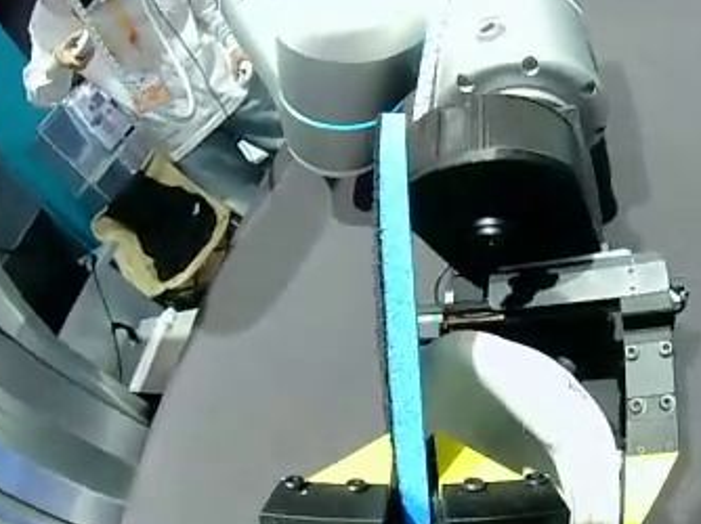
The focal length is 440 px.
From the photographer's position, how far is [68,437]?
0.544 metres

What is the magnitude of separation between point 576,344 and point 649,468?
9.4 cm

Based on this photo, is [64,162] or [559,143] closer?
[559,143]

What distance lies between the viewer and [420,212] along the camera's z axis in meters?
0.151

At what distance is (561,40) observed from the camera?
0.187m

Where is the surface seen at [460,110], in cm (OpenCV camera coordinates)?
(3.5, -5.1, 13.8)

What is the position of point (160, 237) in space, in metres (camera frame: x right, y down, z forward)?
(-0.892, -0.116, 1.951)

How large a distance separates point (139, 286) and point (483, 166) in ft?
6.253

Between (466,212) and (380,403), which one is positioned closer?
(466,212)

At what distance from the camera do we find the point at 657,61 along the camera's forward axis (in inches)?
12.18

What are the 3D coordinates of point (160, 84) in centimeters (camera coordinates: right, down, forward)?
(-51.5, -46.4, 104.0)

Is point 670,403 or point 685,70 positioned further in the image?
point 685,70

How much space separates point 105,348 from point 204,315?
73.7cm

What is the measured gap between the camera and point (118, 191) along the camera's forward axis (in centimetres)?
191.9

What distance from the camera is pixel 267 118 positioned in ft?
3.879

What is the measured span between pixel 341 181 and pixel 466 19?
0.273 m

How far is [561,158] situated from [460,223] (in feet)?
0.139

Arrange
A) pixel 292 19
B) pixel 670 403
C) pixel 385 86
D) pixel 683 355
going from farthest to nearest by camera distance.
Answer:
1. pixel 385 86
2. pixel 292 19
3. pixel 683 355
4. pixel 670 403

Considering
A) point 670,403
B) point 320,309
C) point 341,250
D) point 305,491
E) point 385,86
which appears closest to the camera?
point 305,491

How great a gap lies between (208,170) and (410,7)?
42.63 inches

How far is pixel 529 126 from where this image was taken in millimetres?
127

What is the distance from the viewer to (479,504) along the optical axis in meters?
0.080

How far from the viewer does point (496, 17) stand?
0.658 ft
